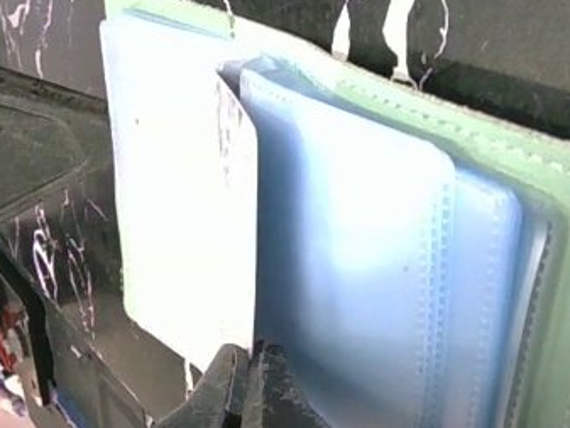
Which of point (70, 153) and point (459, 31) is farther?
point (70, 153)

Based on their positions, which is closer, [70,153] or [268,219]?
[268,219]

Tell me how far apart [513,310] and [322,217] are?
3.9 centimetres

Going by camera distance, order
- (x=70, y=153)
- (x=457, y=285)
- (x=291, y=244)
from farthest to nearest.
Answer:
(x=70, y=153) → (x=291, y=244) → (x=457, y=285)

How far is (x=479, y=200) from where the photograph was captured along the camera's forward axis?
0.10 meters

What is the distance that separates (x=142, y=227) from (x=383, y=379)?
0.11 metres

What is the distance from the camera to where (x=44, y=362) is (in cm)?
38.3

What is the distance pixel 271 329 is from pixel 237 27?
6.5 cm

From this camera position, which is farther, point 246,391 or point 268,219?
point 268,219

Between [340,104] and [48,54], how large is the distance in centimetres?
16.5

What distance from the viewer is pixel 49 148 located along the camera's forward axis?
210 millimetres

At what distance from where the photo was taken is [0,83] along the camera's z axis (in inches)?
8.30

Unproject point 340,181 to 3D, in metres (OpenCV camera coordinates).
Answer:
(0.009, -0.005, 0.123)

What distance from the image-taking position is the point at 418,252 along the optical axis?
11.2cm

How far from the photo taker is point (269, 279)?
5.79 inches

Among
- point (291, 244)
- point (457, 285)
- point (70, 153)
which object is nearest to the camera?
point (457, 285)

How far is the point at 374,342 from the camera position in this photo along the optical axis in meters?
0.12

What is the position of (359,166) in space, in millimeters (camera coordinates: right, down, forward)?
(12, -7, 119)

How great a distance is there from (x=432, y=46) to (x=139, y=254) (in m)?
0.12

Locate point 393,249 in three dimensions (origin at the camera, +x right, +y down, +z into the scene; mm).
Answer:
(17, 6, 116)

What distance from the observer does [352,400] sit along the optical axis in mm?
130

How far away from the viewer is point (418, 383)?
0.12 metres
